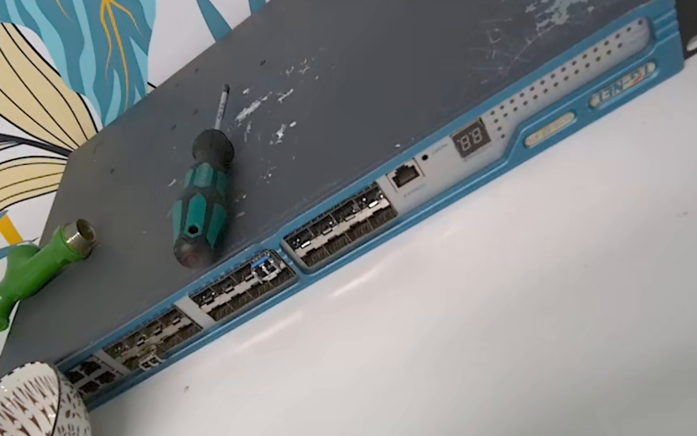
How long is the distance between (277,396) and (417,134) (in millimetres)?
144

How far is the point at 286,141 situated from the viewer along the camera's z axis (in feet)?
1.110

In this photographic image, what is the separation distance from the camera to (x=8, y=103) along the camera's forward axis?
20.44 inches

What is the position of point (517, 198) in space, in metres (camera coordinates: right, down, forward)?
(0.082, -0.009, 0.281)

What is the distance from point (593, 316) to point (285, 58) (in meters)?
0.279

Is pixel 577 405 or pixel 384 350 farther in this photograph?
pixel 384 350

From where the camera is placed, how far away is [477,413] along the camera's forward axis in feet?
0.738

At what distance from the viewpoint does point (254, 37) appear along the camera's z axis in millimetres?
468

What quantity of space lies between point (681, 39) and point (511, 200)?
10.1 centimetres

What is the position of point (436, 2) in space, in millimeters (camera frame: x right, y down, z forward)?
(52, -123, 344)

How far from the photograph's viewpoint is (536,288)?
0.246 meters

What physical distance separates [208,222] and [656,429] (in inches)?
8.42

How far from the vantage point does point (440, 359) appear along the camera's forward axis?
0.814ft

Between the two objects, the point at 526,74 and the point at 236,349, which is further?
the point at 236,349

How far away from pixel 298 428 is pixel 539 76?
0.192 m

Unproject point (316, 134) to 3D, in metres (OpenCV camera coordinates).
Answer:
(-0.021, -0.046, 0.325)

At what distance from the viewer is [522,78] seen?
264mm

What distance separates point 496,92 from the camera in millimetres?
267

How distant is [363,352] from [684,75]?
195mm

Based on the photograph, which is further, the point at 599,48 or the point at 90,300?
the point at 90,300

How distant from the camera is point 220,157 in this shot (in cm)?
34.1

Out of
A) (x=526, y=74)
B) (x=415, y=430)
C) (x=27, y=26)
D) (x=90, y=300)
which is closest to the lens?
(x=415, y=430)

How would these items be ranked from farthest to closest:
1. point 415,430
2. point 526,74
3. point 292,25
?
point 292,25 > point 526,74 > point 415,430
